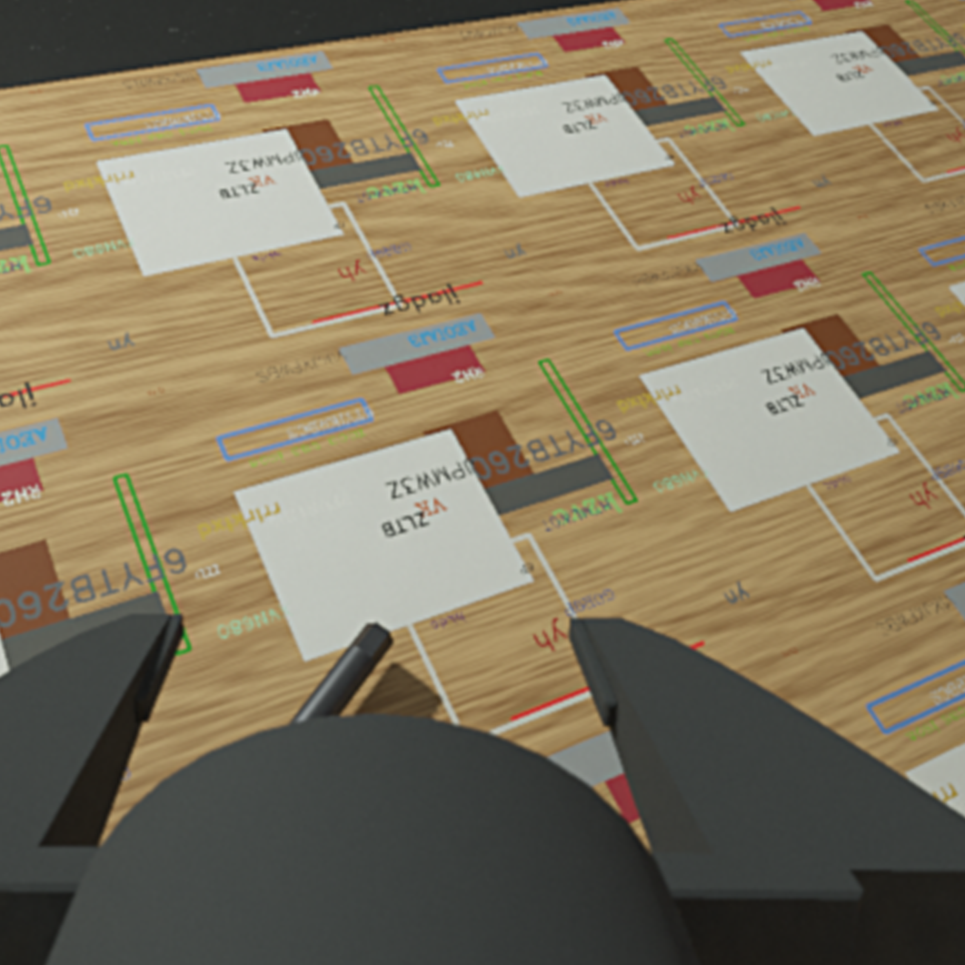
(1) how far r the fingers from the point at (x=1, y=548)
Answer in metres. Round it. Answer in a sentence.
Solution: From the fingertips, the distance to the point at (x=1, y=548) comes to 0.17 m.
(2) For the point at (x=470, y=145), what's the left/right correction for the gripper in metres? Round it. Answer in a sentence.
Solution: Measured sideways from the fingers, the position of the point at (x=470, y=145) is 0.04 m to the right.
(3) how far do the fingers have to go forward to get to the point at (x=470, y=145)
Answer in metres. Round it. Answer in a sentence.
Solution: The along-axis distance from the fingertips to the point at (x=470, y=145) works out to 0.29 m.
